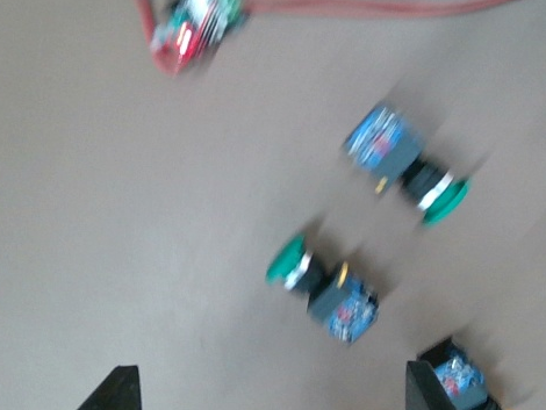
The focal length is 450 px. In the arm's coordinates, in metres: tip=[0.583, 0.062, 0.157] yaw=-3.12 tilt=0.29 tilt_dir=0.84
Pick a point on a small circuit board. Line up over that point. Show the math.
Small circuit board: at (200, 20)
Spot straight below the gripper: (335, 222)
Gap right in the picture ≈ -0.084 m
Gap up in the picture ≈ 0.137 m
Picture right, in the arm's axes = (cos(yaw), sin(yaw)) = (cos(-3.12), sin(-3.12)) = (-1.000, -0.022)
Picture up, in the arm's axes = (-sin(yaw), cos(yaw)) = (0.022, -1.000)
Move = gap right · picture right + gap up · picture up = -0.084 · (-1.000, -0.022) + 0.137 · (0.022, -1.000) = (0.087, -0.135) m
New position = tip + move = (0.583, 0.062) + (0.087, -0.135) = (0.670, -0.073) m
Length of the move = √(0.087² + (-0.135)²) = 0.161 m
Already lined up (within 0.02 m)? 0.161 ≥ 0.02, so no
